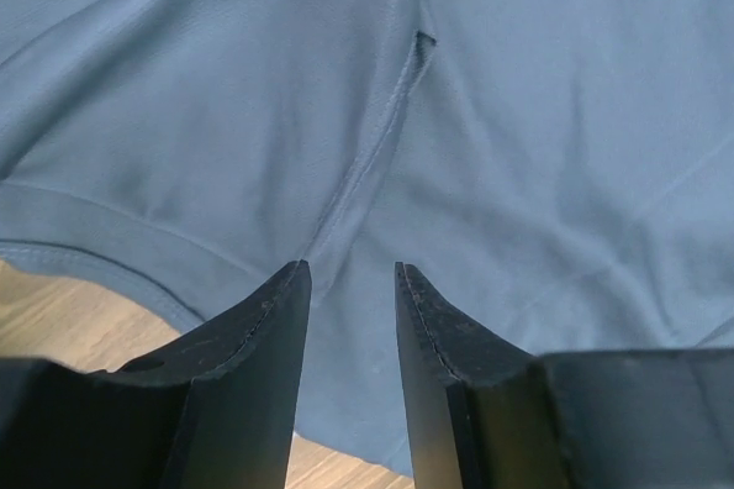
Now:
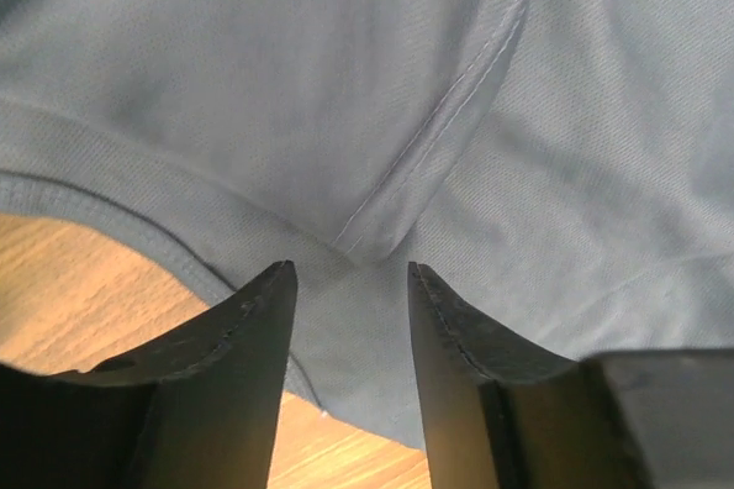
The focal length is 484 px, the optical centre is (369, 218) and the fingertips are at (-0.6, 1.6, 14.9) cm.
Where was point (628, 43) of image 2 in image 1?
[489, 119]
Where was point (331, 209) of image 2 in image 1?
[279, 257]
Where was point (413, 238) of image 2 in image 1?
[348, 275]
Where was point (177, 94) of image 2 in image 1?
[161, 176]
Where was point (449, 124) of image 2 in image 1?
[358, 186]
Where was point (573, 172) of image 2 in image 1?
[469, 215]
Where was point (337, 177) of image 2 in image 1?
[280, 232]
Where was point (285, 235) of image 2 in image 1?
[246, 280]
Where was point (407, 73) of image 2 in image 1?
[323, 151]
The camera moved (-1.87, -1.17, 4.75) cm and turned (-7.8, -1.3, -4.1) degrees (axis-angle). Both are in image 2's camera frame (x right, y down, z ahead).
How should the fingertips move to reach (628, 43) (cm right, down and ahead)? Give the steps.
In image 1: (489, 119)
Lens distortion: small
Corrected for the turn = (489, 119) rotated by (7.8, 1.3, 4.1) degrees = (515, 57)
Parallax in x = 515 - 628 = -113 px
Pixels from centre = 515 - 369 = 146 px
Depth = (focal length · move right - pixels from centre · move ahead) / parallax = (484 · (-1.87) - 146 · 4.75) / (-113) = (-905.08 - 693.5) / (-113) = -1598.58 / (-113) = 14.1 cm
Right of the camera = (x - centre x) · depth / focal length = (628 - 369) · 14.1 / 484 = 7.5 cm
Down from the camera = (y - centre y) · depth / focal length = (43 - 218) · 14.1 / 484 = -5.1 cm
From the fingertips = (right, down, depth) - fingertips = (7.5, -5.1, 14.1) - (-0.6, 1.6, 14.9) = (8.1, -6.7, -0.8) cm
Would closing now pinch that exact spot? no
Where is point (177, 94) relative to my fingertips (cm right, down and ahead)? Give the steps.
In image 1: (161, 176)
Lens distortion: small
Corrected for the turn = (161, 176) rotated by (7.8, 1.3, 4.1) degrees = (175, 94)
Parallax in x = 175 - 177 = -2 px, too small to triangulate
Depth ≈ 13.2 cm
Right of the camera = (x - centre x) · depth / focal length = (177 - 369) · 13.2 / 484 = -5.2 cm
Down from the camera = (y - centre y) · depth / focal length = (94 - 218) · 13.2 / 484 = -3.4 cm
From the fingertips = (right, down, depth) - fingertips = (-5.2, -3.4, 13.2) - (-0.6, 1.6, 14.9) = (-4.6, -5.0, -1.7) cm
Would closing now pinch that exact spot? no
